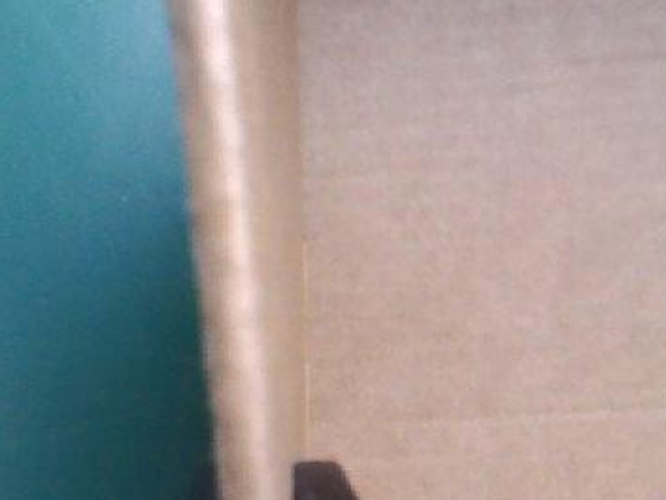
> Between the point at (114, 168) and the point at (249, 459), what's closest to the camera?
The point at (249, 459)
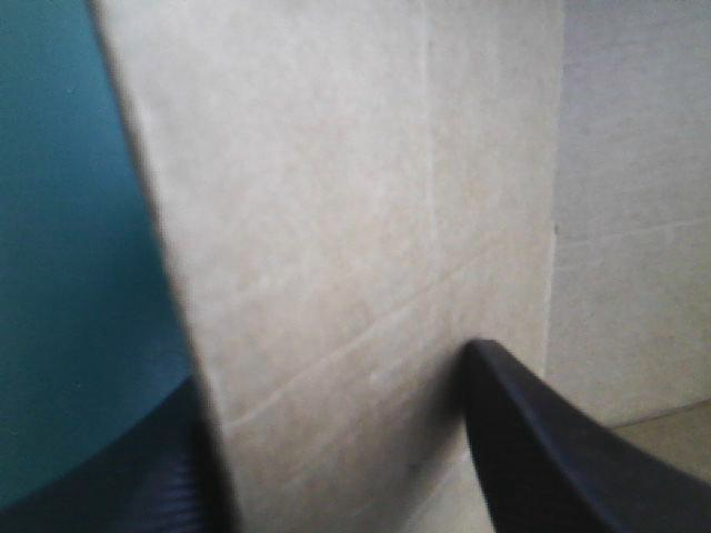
> Between the point at (459, 207) and the point at (309, 20), what's closest to the camera?
The point at (309, 20)
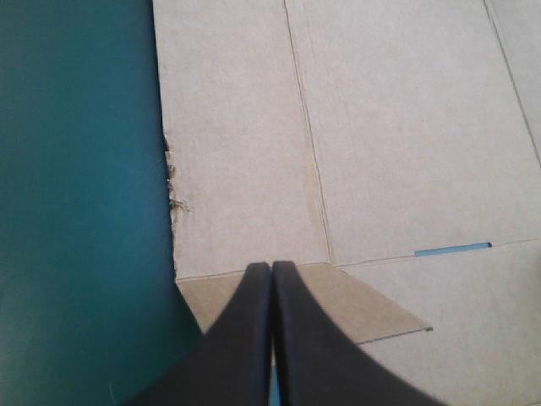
> Between the point at (238, 57) and the point at (21, 179), what's closest to the camera?
The point at (21, 179)
